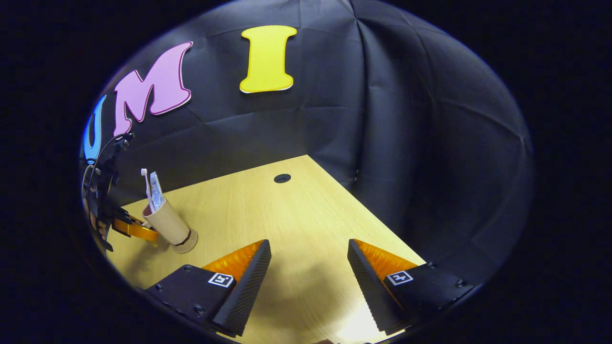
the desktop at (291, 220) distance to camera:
308 mm.
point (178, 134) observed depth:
345 mm.
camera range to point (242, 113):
411 mm.
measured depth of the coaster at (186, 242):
237 mm.
